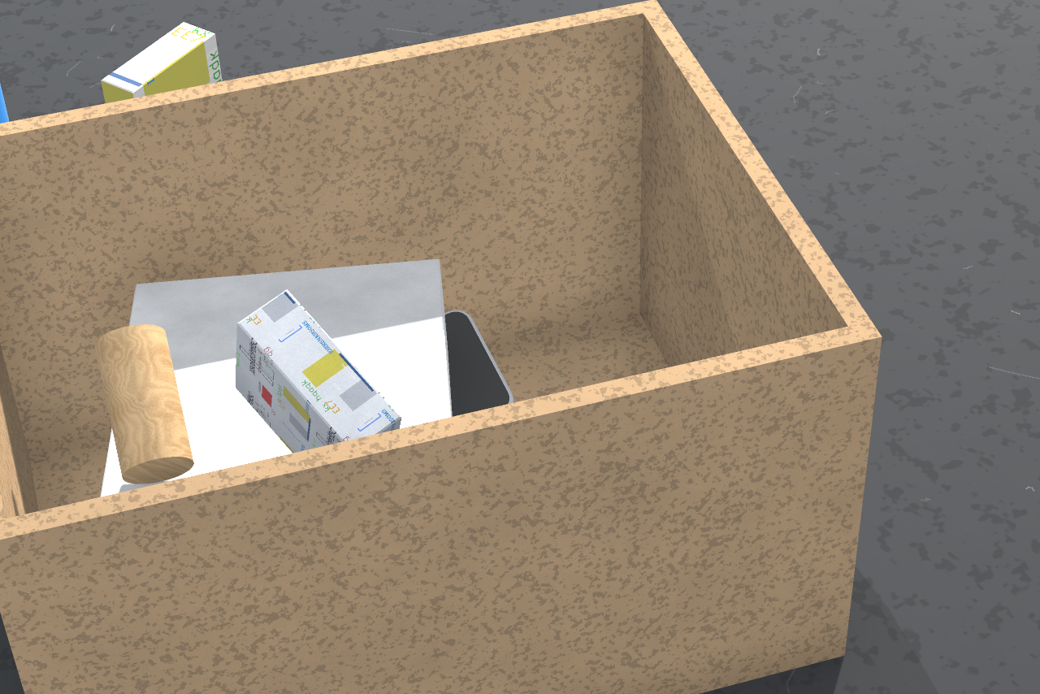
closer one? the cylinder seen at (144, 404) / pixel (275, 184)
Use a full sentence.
Looking at the cylinder seen at (144, 404) and pixel (275, 184), the camera sits closer to the cylinder seen at (144, 404).
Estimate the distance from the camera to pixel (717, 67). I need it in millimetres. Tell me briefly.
From the lens, pixel (717, 67) is about 1464 millimeters away.
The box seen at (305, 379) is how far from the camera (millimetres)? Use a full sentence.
The box seen at (305, 379) is at a depth of 893 millimeters.
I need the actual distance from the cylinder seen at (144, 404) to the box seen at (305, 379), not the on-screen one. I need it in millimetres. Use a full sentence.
The segment joining the cylinder seen at (144, 404) and the box seen at (305, 379) has a length of 91 millimeters.
